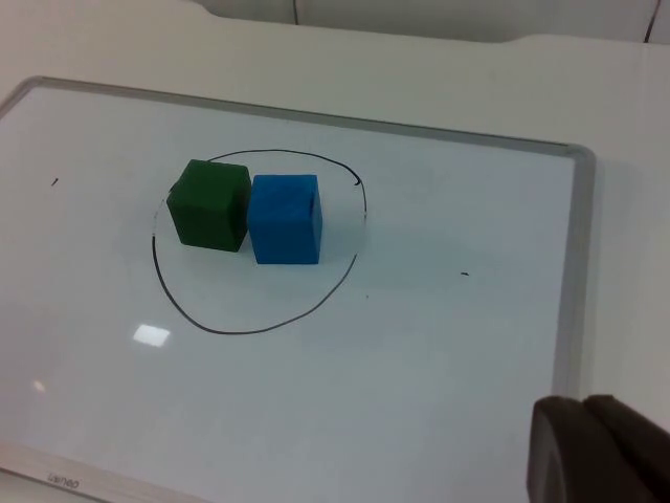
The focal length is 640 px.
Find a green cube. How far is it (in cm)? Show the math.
Position in the image: (207, 201)
Edge pixels: (202, 246), (213, 162)
Size in the image = √((213 − 202)² + (246 − 162)²) = 85 px
True size ≈ 6.7 cm
Depth = focal length × true size ÷ size in the image = 640 × 6.7 ÷ 85 = 50.4 cm
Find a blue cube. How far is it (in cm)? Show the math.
Position in the image: (285, 222)
Edge pixels: (284, 175), (284, 263)
Size in the image = 263 − 175 = 88 px
True size ≈ 6.7 cm
Depth = focal length × true size ÷ size in the image = 640 × 6.7 ÷ 88 = 48.7 cm
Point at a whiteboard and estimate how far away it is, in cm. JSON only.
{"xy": [394, 395], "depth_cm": 41.8}
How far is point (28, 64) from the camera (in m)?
0.730
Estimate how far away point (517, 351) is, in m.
0.434
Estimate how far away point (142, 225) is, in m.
0.539
